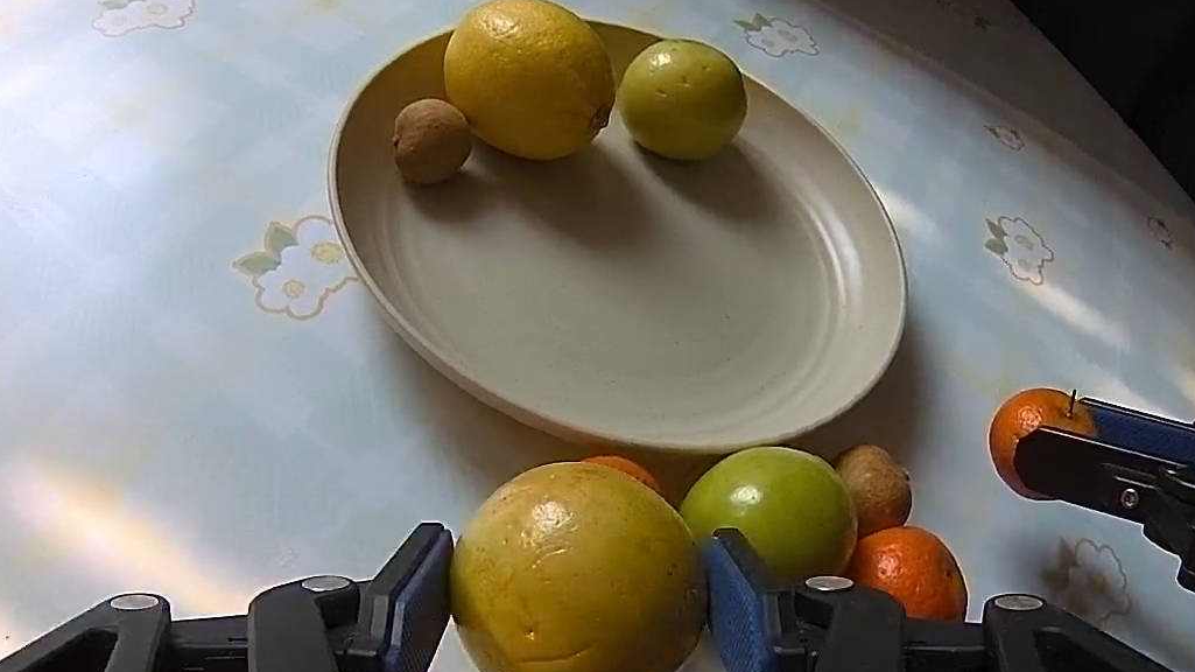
closer to camera (the small brown fruit at (430,130) vs the yellow-green fruit at (574,582)) ... yellow-green fruit
width of the small brown fruit at (430,130) in scene (mm) ... 26
